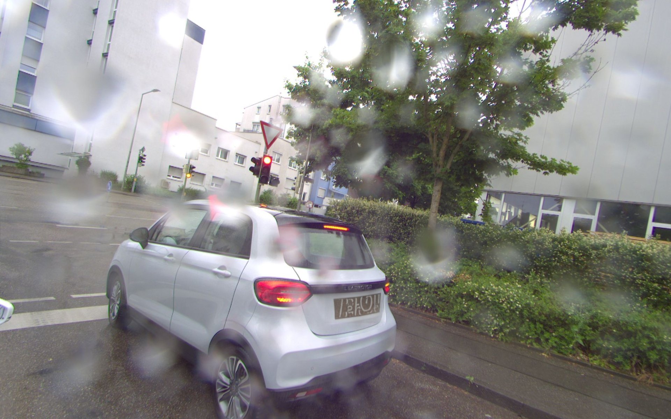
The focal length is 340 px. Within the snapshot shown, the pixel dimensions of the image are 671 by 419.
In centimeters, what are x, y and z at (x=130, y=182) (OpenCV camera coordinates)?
(-1767, -299, 2949)

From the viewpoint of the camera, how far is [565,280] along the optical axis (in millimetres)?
6580

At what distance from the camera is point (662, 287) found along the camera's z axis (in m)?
5.41

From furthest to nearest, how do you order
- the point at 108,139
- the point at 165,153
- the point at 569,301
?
the point at 165,153 > the point at 108,139 > the point at 569,301

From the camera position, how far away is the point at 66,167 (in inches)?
1257

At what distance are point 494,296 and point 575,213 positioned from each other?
11.5 metres

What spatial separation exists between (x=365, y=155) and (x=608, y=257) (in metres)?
10.1

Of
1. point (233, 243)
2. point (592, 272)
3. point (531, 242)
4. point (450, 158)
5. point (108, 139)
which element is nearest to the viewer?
point (233, 243)

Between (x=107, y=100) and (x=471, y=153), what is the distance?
32.1 m

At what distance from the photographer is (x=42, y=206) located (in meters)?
14.6

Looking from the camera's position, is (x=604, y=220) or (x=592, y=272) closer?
(x=592, y=272)

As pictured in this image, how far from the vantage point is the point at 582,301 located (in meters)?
5.39

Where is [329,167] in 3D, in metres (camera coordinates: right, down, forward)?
(-0.41, -2.54, 17.55)

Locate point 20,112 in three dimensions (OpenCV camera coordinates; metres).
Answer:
(-26.46, -8.55, 28.87)

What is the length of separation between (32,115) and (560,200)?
131ft

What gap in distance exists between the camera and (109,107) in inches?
1159

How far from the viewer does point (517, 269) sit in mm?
7279

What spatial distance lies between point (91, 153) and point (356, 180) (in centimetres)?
2528

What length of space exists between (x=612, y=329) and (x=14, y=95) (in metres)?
40.1

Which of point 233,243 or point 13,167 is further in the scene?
point 13,167

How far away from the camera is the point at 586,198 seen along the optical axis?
46.3 feet

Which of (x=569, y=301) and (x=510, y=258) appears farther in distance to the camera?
(x=510, y=258)

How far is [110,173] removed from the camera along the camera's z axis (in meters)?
28.5
